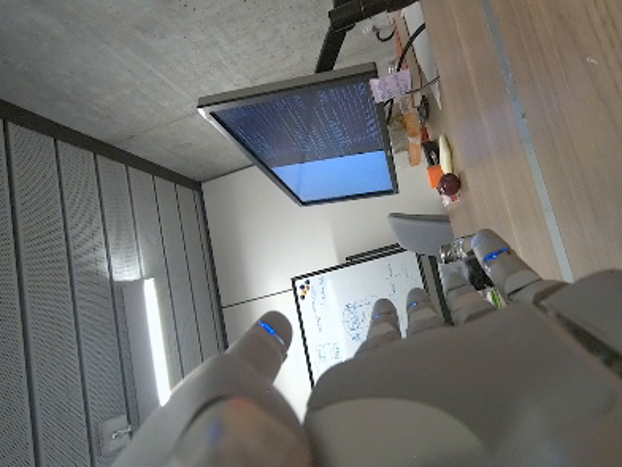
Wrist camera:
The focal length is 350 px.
Could you estimate how far the monitor near (307,140) is from the camera?
=> Approximately 0.86 meters.
Camera-to-surface at (584,199) range?
=> Approximately 0.19 meters.
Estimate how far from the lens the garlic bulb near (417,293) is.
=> No garlic bulb visible.
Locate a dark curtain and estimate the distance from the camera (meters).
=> Not visible.
